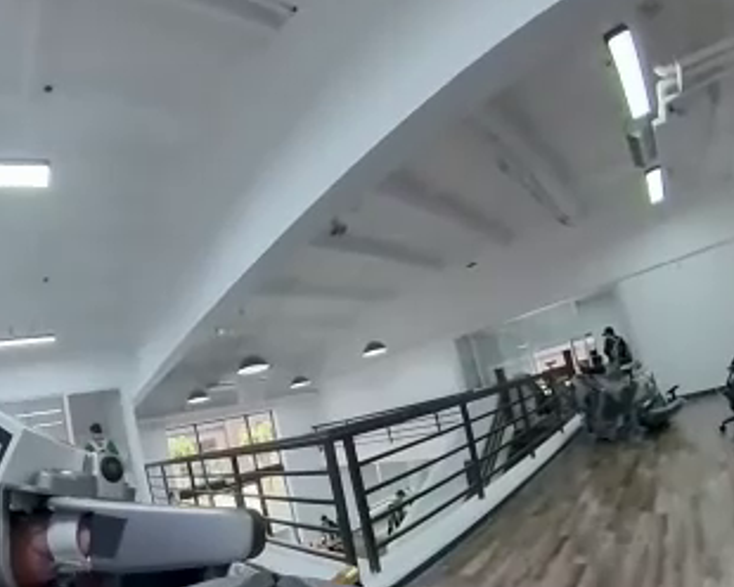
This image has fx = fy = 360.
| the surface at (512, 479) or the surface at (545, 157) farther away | the surface at (545, 157) |
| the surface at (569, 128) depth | 3.96 meters |
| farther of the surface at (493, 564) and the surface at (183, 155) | the surface at (183, 155) |
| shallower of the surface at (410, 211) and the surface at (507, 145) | the surface at (507, 145) |
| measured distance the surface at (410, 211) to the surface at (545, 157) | 1.83 meters |
